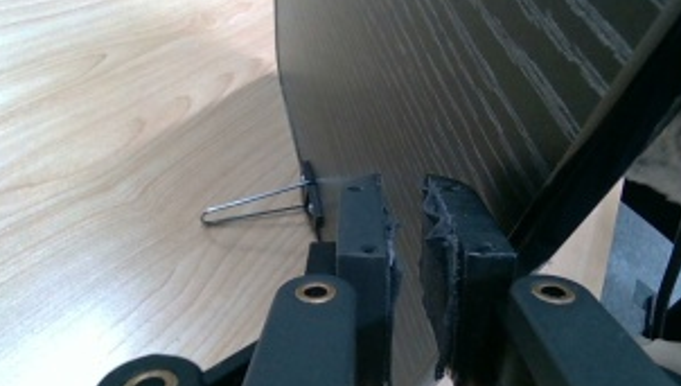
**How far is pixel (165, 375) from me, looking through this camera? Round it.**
The camera is 6 centimetres from pixel (165, 375).

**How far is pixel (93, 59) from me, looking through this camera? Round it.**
The camera is 35 centimetres from pixel (93, 59).

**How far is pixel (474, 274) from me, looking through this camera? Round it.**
The camera is 8 centimetres from pixel (474, 274).

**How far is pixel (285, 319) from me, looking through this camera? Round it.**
The camera is 7 centimetres from pixel (285, 319).

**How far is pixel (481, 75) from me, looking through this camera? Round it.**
The camera is 10 centimetres from pixel (481, 75).

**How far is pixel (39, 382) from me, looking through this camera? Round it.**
The camera is 22 centimetres from pixel (39, 382).

